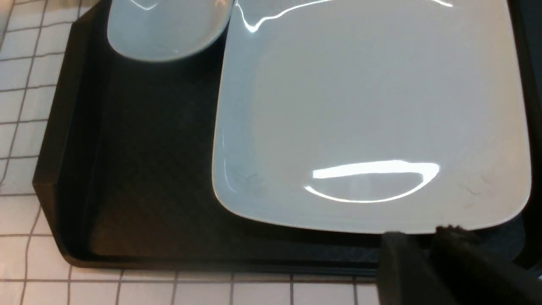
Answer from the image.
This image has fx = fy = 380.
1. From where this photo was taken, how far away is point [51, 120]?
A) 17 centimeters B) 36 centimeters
B) 36 centimeters
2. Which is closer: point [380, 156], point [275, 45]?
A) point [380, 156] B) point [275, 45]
A) point [380, 156]
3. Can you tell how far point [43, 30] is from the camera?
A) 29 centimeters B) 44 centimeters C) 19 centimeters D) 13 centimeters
B) 44 centimeters
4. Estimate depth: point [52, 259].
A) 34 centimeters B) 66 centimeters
A) 34 centimeters
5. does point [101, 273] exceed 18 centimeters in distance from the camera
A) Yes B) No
A) Yes
